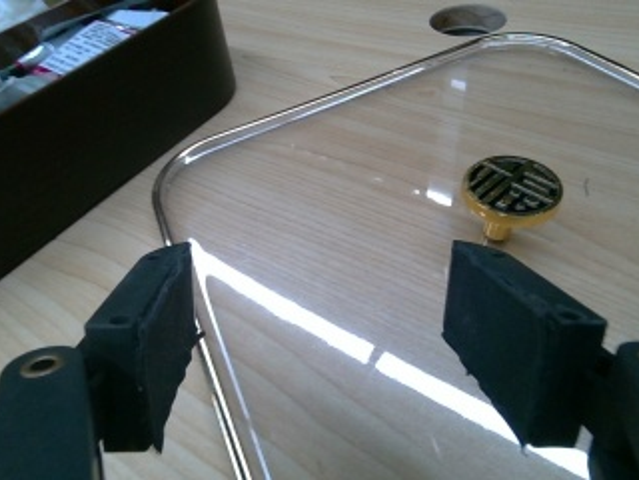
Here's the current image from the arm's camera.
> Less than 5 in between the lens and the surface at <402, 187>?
no
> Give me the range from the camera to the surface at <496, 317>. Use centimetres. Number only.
8.2
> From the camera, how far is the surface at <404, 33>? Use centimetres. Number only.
30.7
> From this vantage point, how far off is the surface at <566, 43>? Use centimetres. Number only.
27.2
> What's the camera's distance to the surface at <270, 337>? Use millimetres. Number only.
161
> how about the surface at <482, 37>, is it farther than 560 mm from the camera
no
